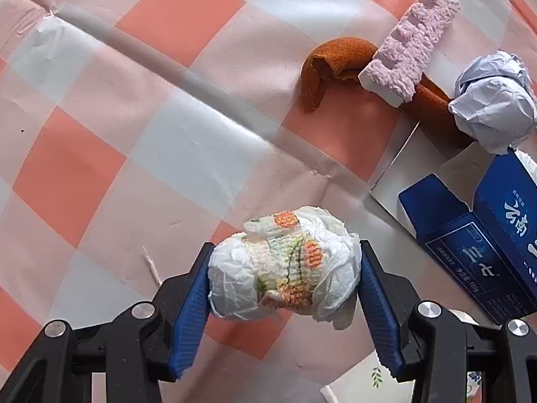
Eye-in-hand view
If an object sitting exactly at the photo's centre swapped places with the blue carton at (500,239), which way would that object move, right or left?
Right
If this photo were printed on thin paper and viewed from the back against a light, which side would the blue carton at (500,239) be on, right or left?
Left
